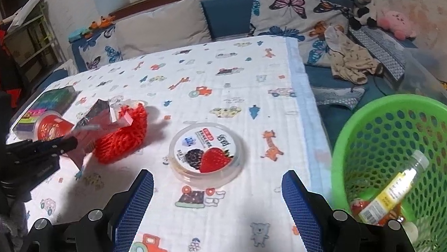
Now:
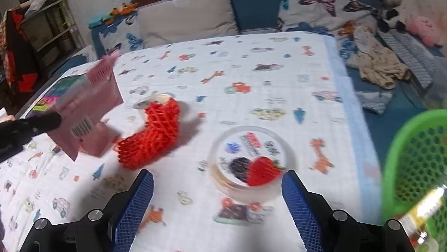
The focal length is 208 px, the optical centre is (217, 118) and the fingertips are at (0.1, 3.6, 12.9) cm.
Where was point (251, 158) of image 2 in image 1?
[204, 149]
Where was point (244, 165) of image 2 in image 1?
[197, 155]
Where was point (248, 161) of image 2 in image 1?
[201, 152]
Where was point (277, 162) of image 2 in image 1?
[228, 151]
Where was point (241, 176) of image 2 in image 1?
[194, 164]
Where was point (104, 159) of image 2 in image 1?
[83, 161]
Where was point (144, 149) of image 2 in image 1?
[113, 147]
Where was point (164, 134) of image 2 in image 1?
[130, 134]
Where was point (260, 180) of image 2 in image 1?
[212, 167]
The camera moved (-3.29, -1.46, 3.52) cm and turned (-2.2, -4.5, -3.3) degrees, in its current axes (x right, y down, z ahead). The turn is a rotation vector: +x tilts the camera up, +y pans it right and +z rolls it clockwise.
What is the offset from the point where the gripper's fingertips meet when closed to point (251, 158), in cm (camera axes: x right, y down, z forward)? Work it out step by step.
In image 1: (204, 149)
Lens distortion: small
Without the rotation = (204, 149) rotated by (2.2, 4.5, 3.3) degrees = (219, 140)
Shift in x = 219 - 251 = -32 px
Pixels from centre = 219 - 217 = 2 px
Depth = (focal length * move right - pixels from centre * move ahead) / shift = (208 * (-3.29) - 2 * 3.52) / (-32) = (-684.32 - 7.04) / (-32) = -691.36 / (-32) = 21.6 cm
Right of the camera ≈ 3.7 cm
Down from the camera ≈ 4.2 cm
From the fingertips = (right, down, depth) - fingertips = (3.7, 4.2, 21.6) - (0.1, 3.6, 12.9) = (3.6, 0.6, 8.7) cm
Between the fingers? no
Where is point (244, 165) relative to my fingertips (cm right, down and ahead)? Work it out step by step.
In image 1: (197, 155)
Lens distortion: small
Without the rotation = (197, 155) rotated by (2.2, 4.5, 3.3) degrees = (212, 146)
Shift in x = 212 - 244 = -32 px
Pixels from centre = 212 - 217 = -5 px
Depth = (focal length * move right - pixels from centre * move ahead) / shift = (208 * (-3.29) - (-5) * 3.52) / (-32) = (-684.32 - (-17.6)) / (-32) = -666.72 / (-32) = 20.8 cm
Right of the camera = (x - centre x) * depth / focal length = (244 - 217) * 20.8 / 208 = 2.7 cm
Down from the camera = (y - centre y) * depth / focal length = (165 - 118) * 20.8 / 208 = 4.7 cm
From the fingertips = (right, down, depth) - fingertips = (2.7, 4.7, 20.8) - (0.1, 3.6, 12.9) = (2.6, 1.1, 7.9) cm
Between the fingers? no
